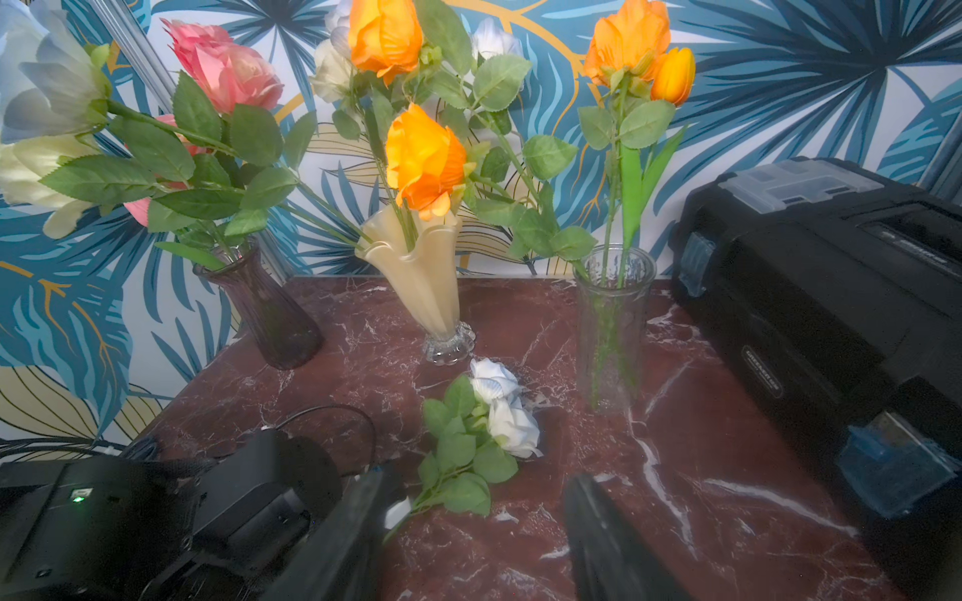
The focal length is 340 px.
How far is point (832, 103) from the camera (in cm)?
43.0
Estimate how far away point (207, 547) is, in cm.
19.8
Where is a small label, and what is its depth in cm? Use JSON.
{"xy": [749, 355], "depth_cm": 39.5}
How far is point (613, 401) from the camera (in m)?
0.425
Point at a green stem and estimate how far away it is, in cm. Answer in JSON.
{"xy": [115, 107], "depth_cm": 23.8}
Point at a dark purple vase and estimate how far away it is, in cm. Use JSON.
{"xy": [285, 332], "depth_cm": 60.2}
